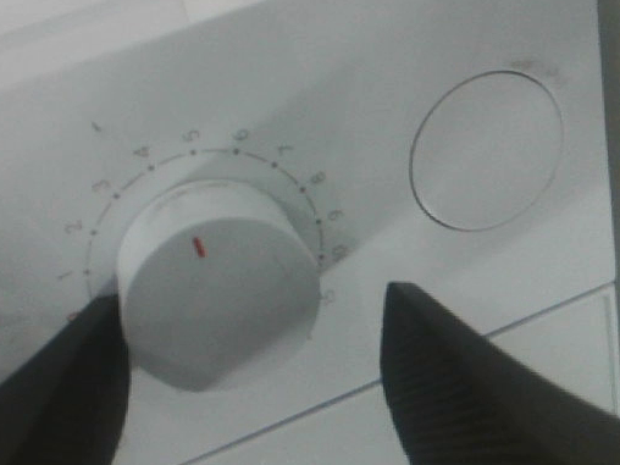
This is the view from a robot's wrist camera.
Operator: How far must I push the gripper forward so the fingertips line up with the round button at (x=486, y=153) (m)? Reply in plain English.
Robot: Counting only the direction the gripper points, the round button at (x=486, y=153) is ahead of the jaw tips by 0.021 m.
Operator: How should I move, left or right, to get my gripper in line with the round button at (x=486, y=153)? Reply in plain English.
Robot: Relative to the gripper, the round button at (x=486, y=153) is on the right.
